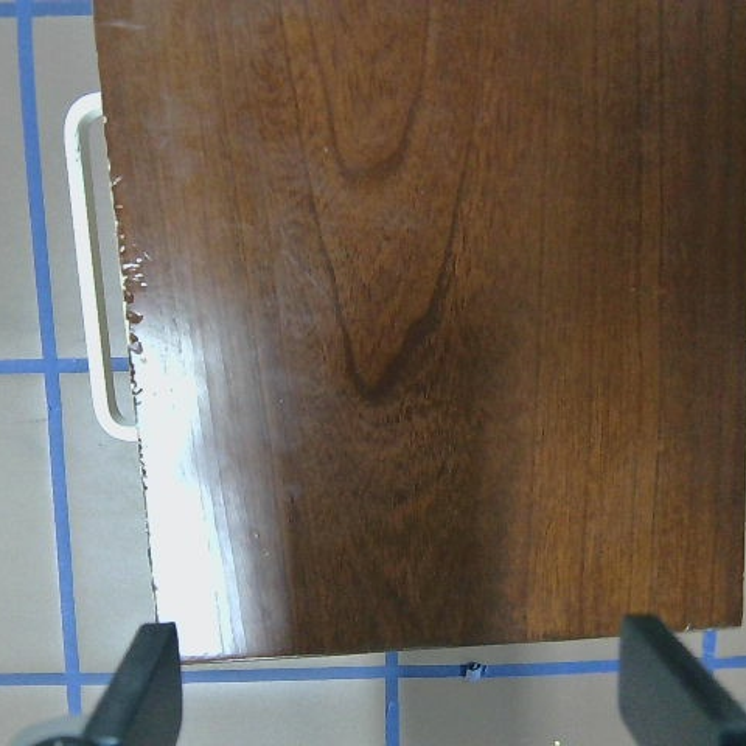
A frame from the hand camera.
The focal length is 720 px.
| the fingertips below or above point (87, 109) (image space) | Below. |
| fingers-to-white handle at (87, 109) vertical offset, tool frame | 16.1cm up. |
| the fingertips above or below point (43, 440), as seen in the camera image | Below. |
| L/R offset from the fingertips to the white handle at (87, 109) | 13.1cm to the left. |
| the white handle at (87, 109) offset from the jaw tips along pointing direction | 19.5cm. |
